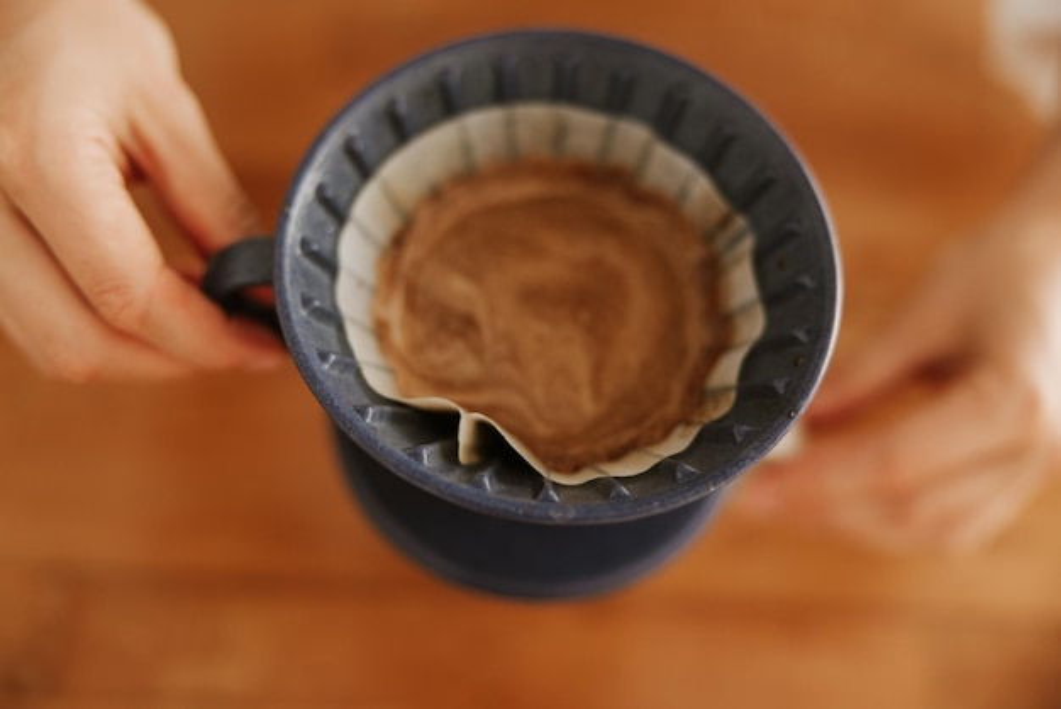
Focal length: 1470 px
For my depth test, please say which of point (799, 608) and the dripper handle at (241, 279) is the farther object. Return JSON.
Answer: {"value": "point (799, 608)"}
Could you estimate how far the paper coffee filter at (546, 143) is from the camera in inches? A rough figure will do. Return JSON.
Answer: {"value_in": 14}
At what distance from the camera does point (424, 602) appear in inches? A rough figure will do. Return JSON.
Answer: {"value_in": 15}
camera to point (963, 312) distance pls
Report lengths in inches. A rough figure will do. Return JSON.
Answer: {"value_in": 15}
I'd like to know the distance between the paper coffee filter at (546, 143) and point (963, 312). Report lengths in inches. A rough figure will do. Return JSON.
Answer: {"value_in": 5}
